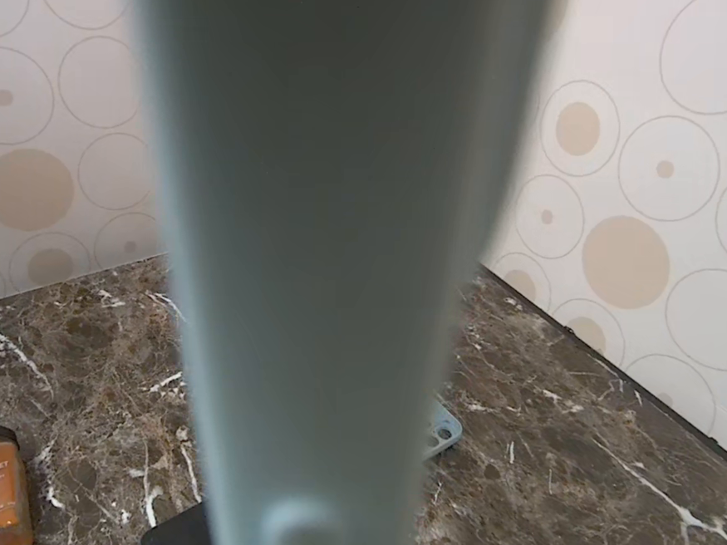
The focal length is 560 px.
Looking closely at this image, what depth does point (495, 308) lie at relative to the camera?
75.4cm

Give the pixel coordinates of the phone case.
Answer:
(445, 430)

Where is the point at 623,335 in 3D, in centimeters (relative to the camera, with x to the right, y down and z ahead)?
(31.4, 7.4, 71.2)

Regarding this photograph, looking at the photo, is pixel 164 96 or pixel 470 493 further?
pixel 470 493

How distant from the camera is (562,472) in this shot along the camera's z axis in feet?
1.831

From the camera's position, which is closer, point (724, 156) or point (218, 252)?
point (218, 252)

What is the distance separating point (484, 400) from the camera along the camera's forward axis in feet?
2.032

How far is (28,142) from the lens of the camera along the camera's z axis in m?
0.652

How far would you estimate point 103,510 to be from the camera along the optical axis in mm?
460

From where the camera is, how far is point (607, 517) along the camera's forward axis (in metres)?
0.525

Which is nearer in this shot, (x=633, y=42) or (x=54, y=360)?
(x=54, y=360)

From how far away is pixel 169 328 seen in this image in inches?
25.52

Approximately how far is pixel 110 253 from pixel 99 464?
369mm

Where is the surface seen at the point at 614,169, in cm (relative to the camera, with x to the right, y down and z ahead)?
(28.4, -10.9, 67.6)

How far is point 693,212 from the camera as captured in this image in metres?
0.618

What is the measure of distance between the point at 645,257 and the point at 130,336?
60.0 cm

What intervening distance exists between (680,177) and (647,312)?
0.492 feet

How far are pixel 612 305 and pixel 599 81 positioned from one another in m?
0.249
